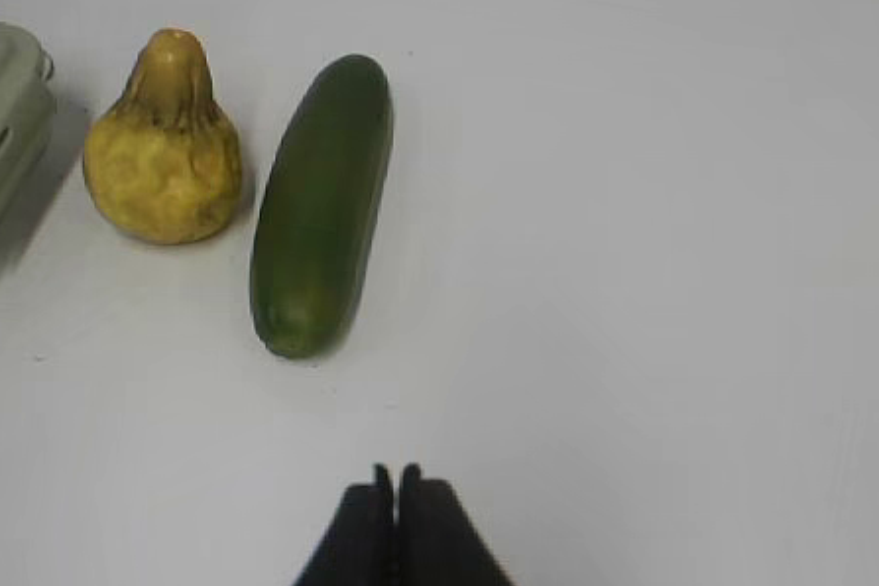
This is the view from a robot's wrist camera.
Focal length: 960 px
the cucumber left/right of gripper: left
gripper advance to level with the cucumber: 0.297 metres
